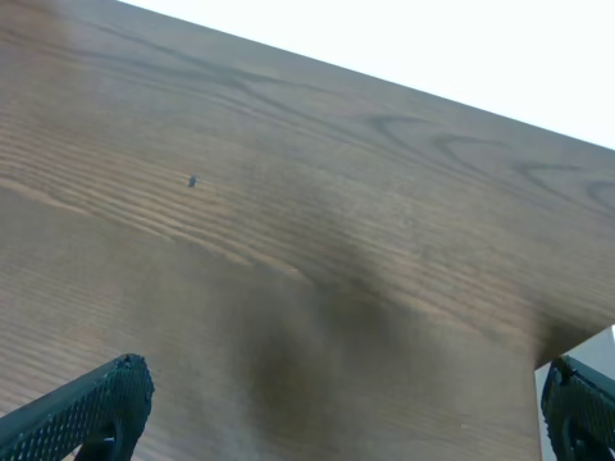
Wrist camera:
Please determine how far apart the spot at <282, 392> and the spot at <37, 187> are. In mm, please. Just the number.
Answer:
300
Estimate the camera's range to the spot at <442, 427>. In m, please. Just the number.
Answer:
0.318
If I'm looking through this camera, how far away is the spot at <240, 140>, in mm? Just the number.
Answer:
478
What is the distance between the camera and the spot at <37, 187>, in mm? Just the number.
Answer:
411
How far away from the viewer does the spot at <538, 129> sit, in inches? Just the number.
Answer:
21.8
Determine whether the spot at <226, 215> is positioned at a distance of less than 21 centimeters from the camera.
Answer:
no
